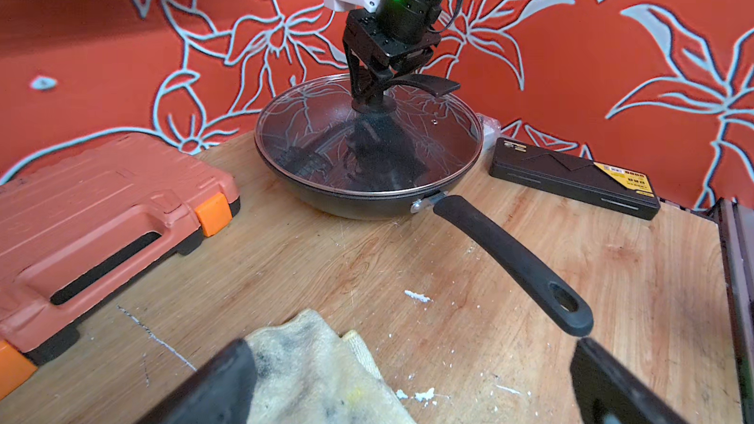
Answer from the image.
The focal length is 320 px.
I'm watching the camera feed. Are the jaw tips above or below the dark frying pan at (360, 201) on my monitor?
Below.
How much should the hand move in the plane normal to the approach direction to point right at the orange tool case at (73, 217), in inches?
Left 13.2 inches, down 3.6 inches.
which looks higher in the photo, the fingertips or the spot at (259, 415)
The fingertips.
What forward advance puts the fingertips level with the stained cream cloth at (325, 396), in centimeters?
7.8 centimeters.
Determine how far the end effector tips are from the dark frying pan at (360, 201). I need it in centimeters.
24.8 centimeters.
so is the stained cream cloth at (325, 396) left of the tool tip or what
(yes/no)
Yes.
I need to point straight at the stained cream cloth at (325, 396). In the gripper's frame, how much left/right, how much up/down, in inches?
Left 2.5 inches, down 6.2 inches.
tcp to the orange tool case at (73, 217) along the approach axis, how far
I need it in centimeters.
20.0 centimeters.
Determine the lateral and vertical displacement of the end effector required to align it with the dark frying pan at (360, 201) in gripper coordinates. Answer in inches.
Left 2.1 inches, down 3.5 inches.
